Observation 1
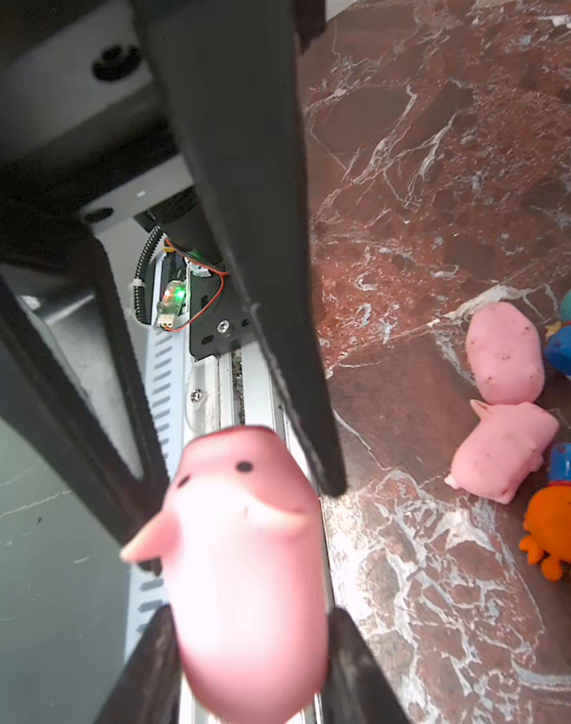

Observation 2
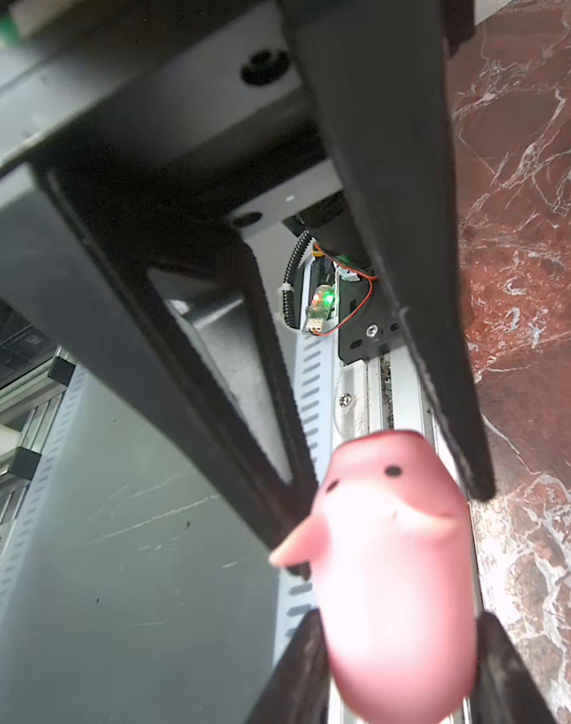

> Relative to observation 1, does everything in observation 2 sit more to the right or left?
right
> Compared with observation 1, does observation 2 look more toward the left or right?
left
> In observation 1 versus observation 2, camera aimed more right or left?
right
